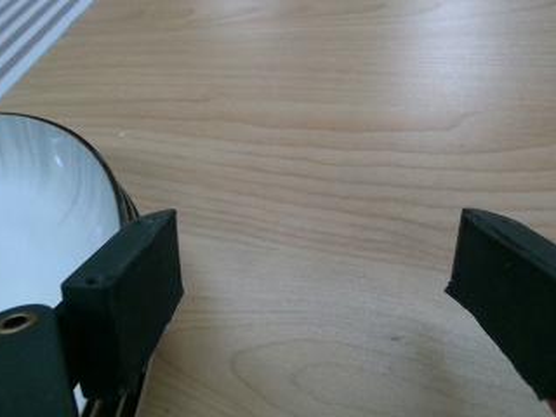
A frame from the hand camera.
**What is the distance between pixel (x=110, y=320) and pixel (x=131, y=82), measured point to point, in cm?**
approximately 20.4 centimetres

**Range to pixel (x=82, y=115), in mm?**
approximately 223 millimetres

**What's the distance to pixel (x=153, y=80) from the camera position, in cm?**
approximately 23.1 centimetres

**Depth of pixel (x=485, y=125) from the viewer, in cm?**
approximately 16.8 centimetres

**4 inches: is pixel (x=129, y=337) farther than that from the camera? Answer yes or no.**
no

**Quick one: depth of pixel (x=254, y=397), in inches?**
approximately 4.8 inches

